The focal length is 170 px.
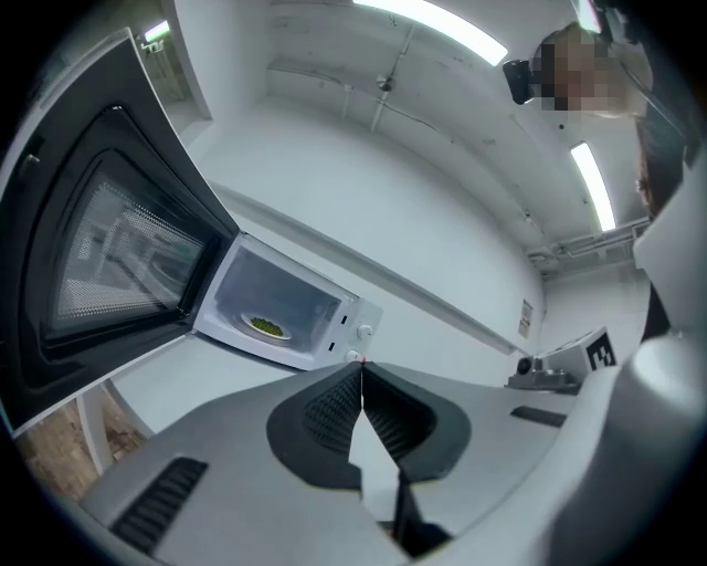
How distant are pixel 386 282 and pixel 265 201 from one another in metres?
1.331

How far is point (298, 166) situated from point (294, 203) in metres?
0.443

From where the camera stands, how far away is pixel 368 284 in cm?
152.7

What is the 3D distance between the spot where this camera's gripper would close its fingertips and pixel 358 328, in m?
0.323

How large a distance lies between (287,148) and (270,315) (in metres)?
1.770

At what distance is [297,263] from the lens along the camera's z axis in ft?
1.212

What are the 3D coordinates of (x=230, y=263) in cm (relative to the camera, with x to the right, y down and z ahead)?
(-26.8, -3.9, 30.5)

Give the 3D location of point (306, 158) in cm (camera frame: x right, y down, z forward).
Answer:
(-50.0, -124.1, 142.1)

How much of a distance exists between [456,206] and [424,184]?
494 millimetres

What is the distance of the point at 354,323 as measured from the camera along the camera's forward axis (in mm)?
424

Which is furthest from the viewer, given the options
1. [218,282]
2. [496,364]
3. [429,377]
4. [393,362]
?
[496,364]

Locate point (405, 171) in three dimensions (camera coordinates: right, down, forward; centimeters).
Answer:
(56.4, -125.2, 165.9)

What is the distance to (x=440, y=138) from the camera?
1443mm

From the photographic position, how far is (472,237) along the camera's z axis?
5.822 feet

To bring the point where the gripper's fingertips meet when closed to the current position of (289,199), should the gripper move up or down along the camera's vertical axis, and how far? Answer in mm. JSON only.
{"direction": "up", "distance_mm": 788}

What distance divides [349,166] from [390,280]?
4.048 feet

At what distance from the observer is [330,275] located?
1464 millimetres

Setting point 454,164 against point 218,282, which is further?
point 454,164

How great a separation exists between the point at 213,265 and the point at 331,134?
2.073 m

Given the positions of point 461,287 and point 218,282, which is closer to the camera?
point 218,282

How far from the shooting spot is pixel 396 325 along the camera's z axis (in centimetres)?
153.6

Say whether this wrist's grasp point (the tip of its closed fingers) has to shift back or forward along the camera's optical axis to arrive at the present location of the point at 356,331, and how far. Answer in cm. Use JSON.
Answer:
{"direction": "forward", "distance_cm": 31.5}

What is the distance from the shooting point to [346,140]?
5.073 ft

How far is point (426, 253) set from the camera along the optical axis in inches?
62.19

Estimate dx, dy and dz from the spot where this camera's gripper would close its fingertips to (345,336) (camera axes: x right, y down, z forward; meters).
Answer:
(-0.037, 0.090, 0.313)

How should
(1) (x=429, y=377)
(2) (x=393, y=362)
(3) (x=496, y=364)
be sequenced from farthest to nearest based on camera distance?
(3) (x=496, y=364) → (2) (x=393, y=362) → (1) (x=429, y=377)

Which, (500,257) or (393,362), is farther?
(500,257)
